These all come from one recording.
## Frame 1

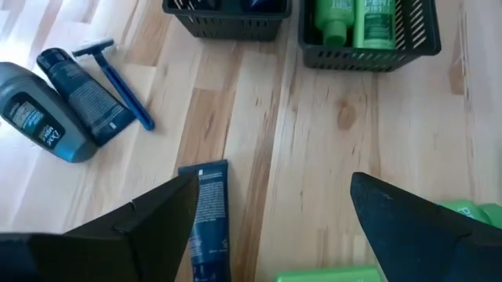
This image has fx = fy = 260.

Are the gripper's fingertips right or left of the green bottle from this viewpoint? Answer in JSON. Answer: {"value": "left"}
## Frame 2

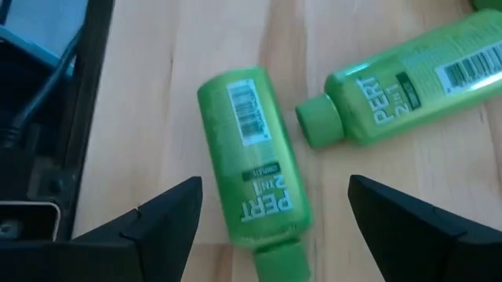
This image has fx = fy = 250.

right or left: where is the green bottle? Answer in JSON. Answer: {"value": "right"}
